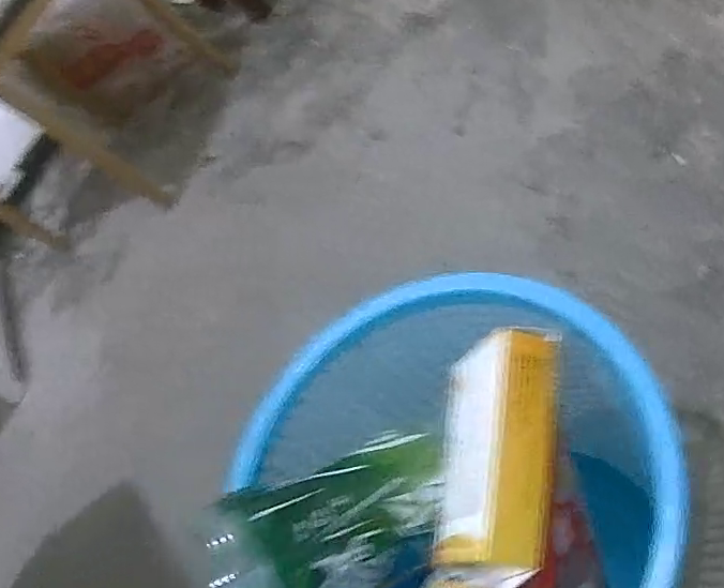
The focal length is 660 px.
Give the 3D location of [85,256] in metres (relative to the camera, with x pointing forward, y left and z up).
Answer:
(1.163, 0.511, 0.091)

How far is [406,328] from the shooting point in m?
0.377

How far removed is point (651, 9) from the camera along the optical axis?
0.678 meters

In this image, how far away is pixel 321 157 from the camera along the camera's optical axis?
2.814ft

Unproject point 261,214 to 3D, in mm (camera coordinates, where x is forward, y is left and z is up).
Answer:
(874, 131, 108)

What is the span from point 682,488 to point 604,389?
9.0 centimetres

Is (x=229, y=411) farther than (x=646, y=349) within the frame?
Yes

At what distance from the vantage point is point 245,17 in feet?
4.156

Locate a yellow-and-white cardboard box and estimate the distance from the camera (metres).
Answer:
(496, 453), 0.293 metres

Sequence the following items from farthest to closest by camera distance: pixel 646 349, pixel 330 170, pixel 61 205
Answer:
pixel 61 205, pixel 330 170, pixel 646 349

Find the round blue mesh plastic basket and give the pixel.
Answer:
[673, 442]

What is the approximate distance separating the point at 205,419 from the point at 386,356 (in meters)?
0.422

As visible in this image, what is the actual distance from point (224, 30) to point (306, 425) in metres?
1.140

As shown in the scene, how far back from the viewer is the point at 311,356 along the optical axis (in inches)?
15.09

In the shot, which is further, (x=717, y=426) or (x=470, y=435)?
(x=717, y=426)

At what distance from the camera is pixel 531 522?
282 mm

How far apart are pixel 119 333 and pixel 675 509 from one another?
2.878 ft

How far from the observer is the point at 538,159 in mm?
653

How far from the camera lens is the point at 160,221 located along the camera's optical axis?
103.7 cm
